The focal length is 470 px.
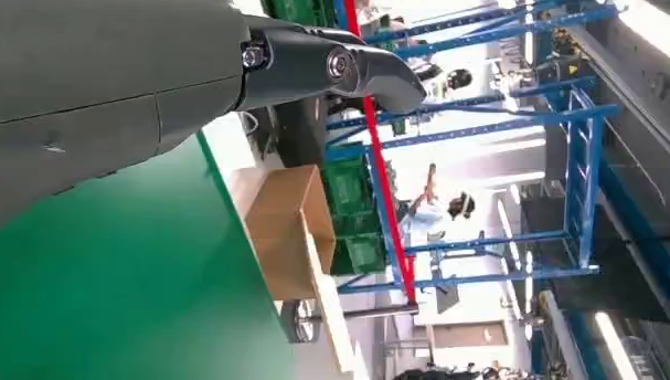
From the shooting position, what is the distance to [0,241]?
36.4cm

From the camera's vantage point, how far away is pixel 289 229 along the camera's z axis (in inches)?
35.36

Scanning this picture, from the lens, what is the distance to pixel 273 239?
911 millimetres

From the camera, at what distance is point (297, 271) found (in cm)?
93.4

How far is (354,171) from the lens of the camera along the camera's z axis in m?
2.800

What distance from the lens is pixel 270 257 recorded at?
928 millimetres
